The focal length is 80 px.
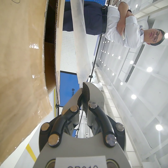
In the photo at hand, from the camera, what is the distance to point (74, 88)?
273.1 centimetres

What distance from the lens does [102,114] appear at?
0.244 ft

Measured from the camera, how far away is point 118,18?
67.5 centimetres

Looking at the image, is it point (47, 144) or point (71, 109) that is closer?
point (47, 144)

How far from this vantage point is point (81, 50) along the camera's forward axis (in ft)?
0.42

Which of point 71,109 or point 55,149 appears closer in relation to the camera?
point 55,149

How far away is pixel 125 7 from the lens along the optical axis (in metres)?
0.64

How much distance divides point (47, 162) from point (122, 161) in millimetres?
47

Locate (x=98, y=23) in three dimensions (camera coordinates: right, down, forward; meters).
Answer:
(0.135, -0.582, 0.709)

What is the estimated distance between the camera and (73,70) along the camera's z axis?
2469 millimetres

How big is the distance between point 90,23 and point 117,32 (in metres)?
0.28

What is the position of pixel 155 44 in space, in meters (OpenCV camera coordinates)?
(0.782, -0.437, 0.766)

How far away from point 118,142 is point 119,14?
3.207 feet

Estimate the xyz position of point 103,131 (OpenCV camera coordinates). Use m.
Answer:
(0.015, 0.038, 0.060)

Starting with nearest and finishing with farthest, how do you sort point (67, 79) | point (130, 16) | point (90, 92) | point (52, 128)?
point (52, 128)
point (90, 92)
point (130, 16)
point (67, 79)

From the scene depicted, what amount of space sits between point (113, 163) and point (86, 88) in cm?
7.7

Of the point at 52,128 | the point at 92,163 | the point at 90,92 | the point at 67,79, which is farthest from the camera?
the point at 67,79

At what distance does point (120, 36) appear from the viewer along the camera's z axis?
750mm

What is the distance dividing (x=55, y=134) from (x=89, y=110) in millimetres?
37

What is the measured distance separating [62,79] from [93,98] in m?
2.65

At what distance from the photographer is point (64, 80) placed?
8.644ft

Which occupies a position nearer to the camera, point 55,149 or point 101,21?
point 55,149

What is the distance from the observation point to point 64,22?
0.74 metres
